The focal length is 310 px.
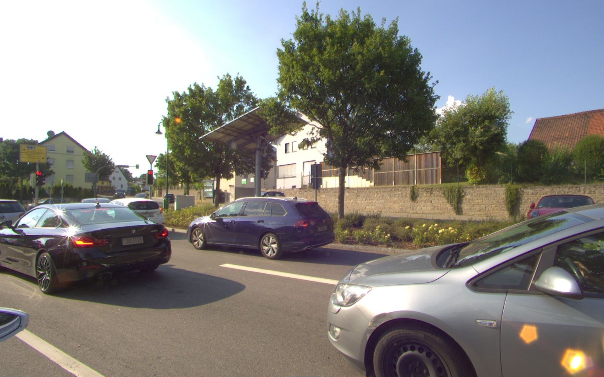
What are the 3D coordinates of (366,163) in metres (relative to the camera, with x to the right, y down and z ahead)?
(2.58, -1.18, 12.47)

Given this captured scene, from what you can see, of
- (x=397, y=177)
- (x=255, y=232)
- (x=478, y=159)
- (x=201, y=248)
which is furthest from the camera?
(x=397, y=177)

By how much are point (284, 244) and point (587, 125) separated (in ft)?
132

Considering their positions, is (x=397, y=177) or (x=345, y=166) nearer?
(x=345, y=166)

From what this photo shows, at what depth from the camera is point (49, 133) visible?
6228cm

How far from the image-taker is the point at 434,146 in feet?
87.9

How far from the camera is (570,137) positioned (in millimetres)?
31788

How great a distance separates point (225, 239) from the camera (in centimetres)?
825

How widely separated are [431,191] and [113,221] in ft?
69.8

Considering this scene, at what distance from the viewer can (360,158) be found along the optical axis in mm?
13821

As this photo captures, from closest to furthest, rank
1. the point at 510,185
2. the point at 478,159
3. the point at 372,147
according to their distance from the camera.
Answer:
the point at 372,147 < the point at 510,185 < the point at 478,159

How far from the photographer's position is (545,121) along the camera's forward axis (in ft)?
121

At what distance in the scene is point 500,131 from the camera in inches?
820

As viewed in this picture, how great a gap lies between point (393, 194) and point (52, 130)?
233ft

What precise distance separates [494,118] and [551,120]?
2223 cm

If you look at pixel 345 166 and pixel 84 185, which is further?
pixel 84 185

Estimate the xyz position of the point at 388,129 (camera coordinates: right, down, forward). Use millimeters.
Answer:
(2710, -1950, 9736)

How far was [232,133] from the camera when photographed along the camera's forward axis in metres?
14.8

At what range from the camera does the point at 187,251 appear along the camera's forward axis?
8.51 m

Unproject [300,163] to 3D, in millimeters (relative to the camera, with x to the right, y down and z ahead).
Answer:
(-214, -3950, 40651)

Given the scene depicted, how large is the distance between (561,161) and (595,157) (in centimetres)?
148

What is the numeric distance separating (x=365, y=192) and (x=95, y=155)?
50612mm

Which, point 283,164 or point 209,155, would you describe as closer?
point 209,155
